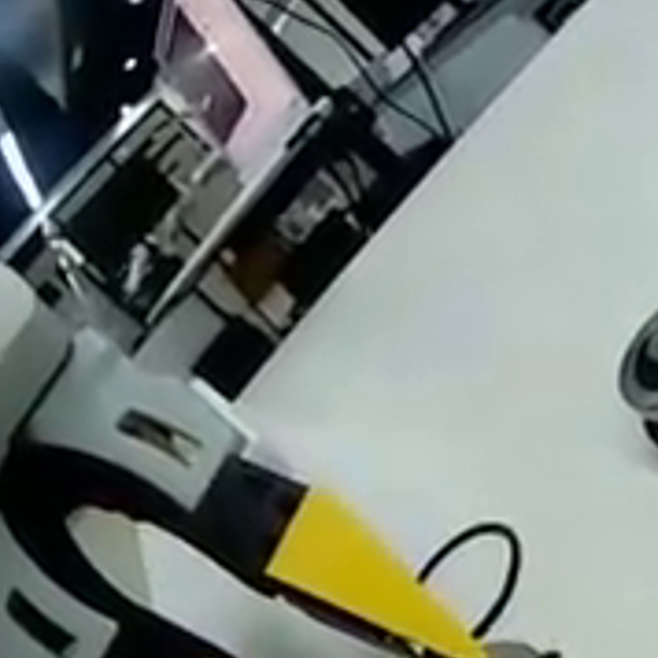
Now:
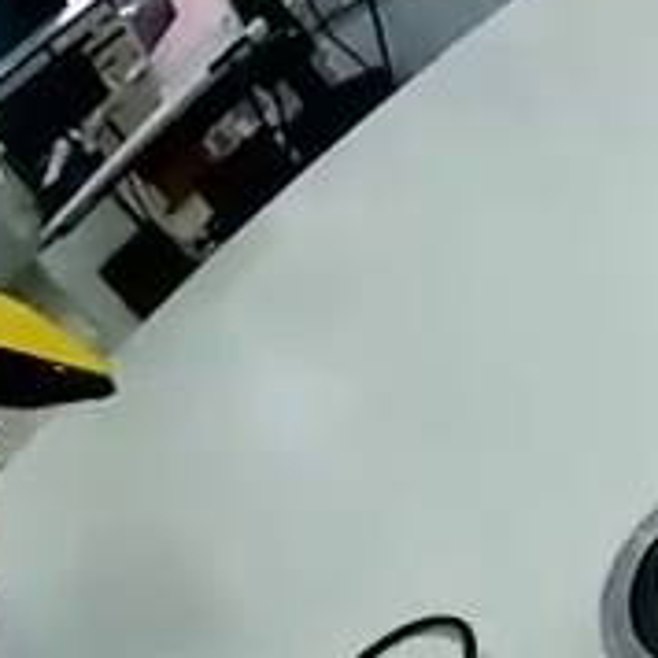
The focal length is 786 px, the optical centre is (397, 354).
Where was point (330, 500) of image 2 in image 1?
[441, 424]
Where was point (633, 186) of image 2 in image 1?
[641, 166]
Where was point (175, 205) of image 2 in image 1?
[258, 297]
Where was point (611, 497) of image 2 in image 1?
hidden
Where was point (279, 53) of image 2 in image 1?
[346, 128]
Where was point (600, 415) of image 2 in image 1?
[624, 311]
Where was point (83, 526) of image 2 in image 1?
hidden
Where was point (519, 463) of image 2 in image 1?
[572, 356]
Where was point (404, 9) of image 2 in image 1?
[452, 75]
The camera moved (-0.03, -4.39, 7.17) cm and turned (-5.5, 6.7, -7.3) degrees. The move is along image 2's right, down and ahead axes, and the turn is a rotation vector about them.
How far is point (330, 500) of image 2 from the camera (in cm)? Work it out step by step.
Same point in image 1: (441, 424)
Lens distortion: small
Without the rotation = (441, 424) rotated by (5.5, -6.7, 7.3) degrees = (345, 348)
Parallax in y = 348 - 500 = -152 px
Pixels from centre = 348 - 354 = -6 px
Depth = (focal length × move down - pixels from centre × move ahead) / parallax = (786 × (-4.39) - (-6) × 7.17) / (-152) = (-3450.54 - (-43.02)) / (-152) = -3407.52 / (-152) = 22.4 cm
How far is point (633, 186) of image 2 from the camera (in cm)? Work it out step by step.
Same point in image 1: (641, 166)
Lens distortion: too large to triangulate
Depth by eye ≈ 25.3 cm
